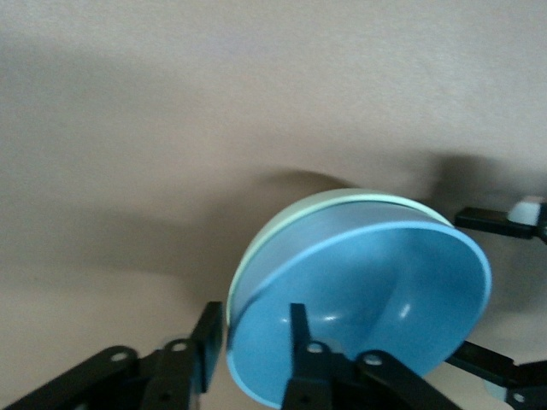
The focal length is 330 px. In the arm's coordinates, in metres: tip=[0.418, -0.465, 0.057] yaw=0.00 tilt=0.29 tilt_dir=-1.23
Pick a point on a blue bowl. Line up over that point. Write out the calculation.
Blue bowl: at (386, 278)
Where the gripper would land: (253, 311)
Error right in the picture ≈ 0.087 m
Error up in the picture ≈ -0.003 m
Picture right, in the arm's axes = (cos(yaw), sin(yaw)) = (cos(0.00), sin(0.00)) = (1.000, 0.000)
Picture up, in the arm's axes = (-sin(yaw), cos(yaw)) = (0.000, 1.000)
Move = error right × picture right + error up × picture up = 0.087 × (1.000, 0.000) + (-0.003) × (0.000, 1.000) = (0.087, -0.003) m
New position = tip + move = (0.418, -0.465) + (0.087, -0.003) = (0.505, -0.468) m
Length of the move = √(0.087² + (-0.003)²) = 0.087 m
Already lined up (within 0.02 m)? 0.087 ≥ 0.02, so no
